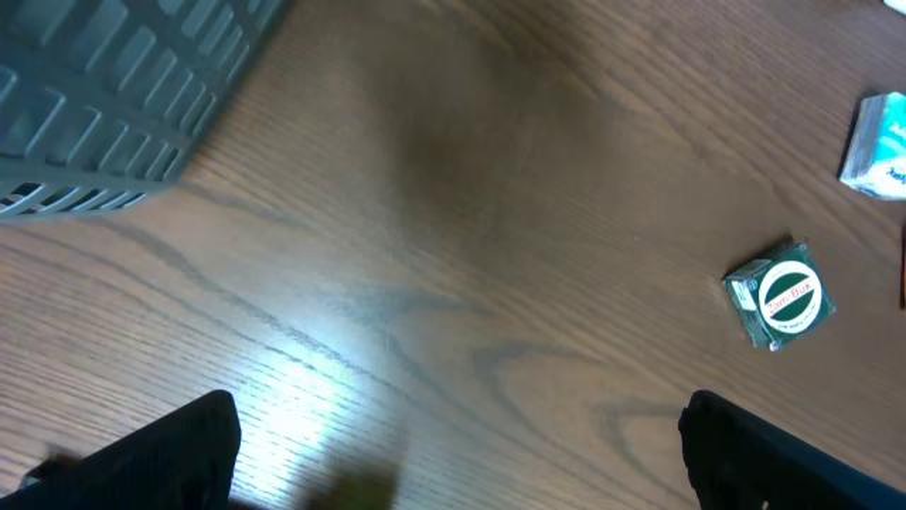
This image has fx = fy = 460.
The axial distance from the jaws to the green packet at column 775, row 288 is 23.4 cm.
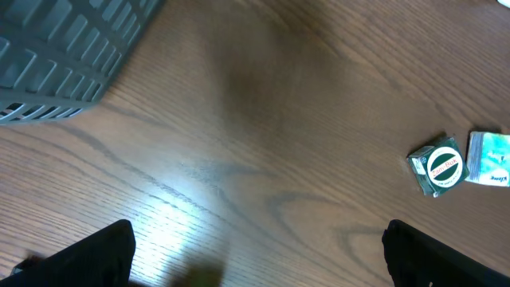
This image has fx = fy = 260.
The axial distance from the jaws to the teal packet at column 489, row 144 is 25.5 cm.
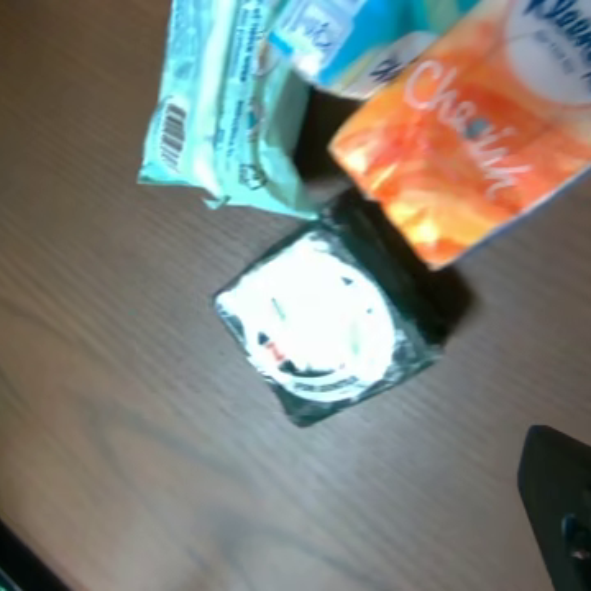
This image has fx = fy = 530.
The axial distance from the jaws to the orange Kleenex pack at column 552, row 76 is 6.7 cm.
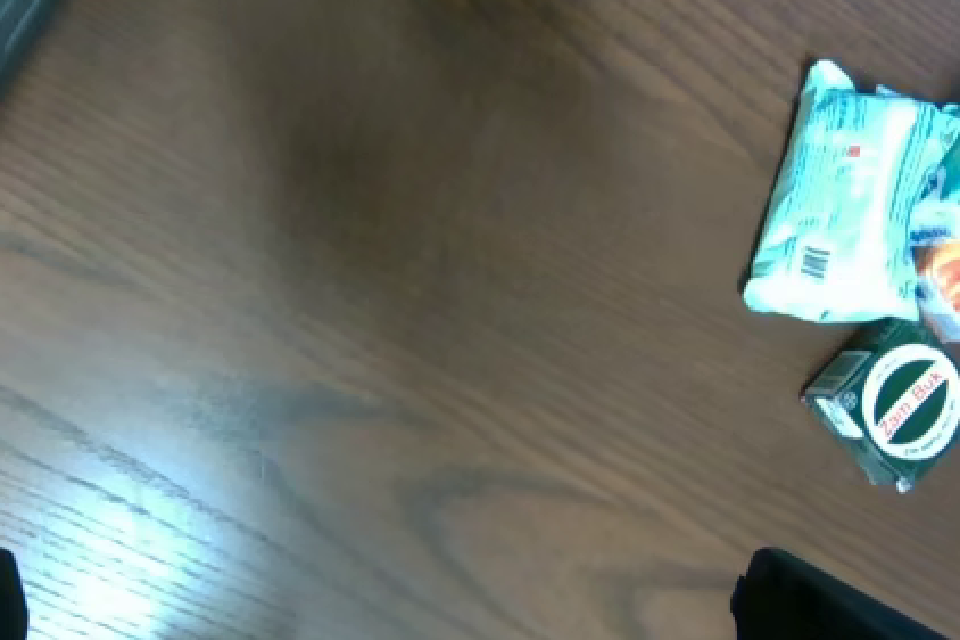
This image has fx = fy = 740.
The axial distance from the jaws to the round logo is 23.6 cm.
